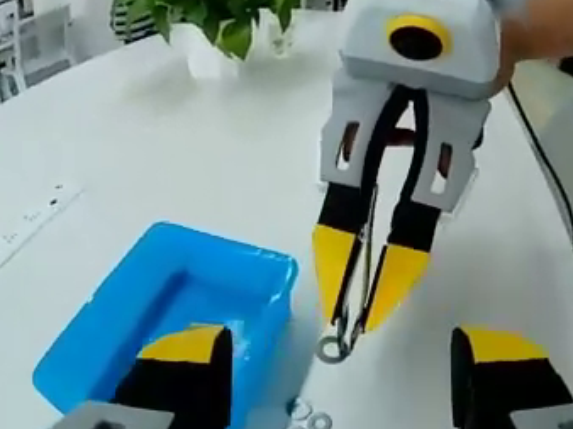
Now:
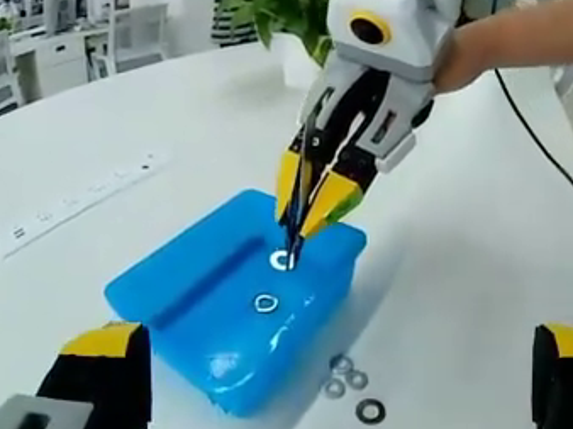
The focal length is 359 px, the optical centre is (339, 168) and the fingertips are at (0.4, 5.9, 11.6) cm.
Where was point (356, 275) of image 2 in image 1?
[294, 306]
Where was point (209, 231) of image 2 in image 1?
[130, 275]
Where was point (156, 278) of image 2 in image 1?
[86, 342]
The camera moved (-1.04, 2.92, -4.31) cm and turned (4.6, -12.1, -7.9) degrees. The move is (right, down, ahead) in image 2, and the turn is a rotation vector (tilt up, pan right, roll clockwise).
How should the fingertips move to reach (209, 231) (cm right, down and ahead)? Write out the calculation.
Match in image 1: (130, 275)
Lens distortion: too large to triangulate
Depth by eye ≈ 27.8 cm
Right of the camera ≈ -10.7 cm
Down from the camera ≈ 5.2 cm
From the fingertips = (right, down, depth) - fingertips = (-10.7, 5.2, 27.8) - (0.4, 5.9, 11.6) = (-11.1, -0.7, 16.2) cm
If I closed now, would that point be between the fingertips? no
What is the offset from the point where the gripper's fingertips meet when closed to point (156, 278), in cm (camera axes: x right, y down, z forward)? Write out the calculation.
Match in image 1: (86, 342)
Lens distortion: too large to triangulate
Depth by eye ≈ 23.3 cm
Right of the camera ≈ -13.6 cm
Down from the camera ≈ 8.2 cm
From the fingertips = (right, down, depth) - fingertips = (-13.6, 8.2, 23.3) - (0.4, 5.9, 11.6) = (-14.0, 2.3, 11.7) cm
If I closed now, would that point be between the fingertips? no
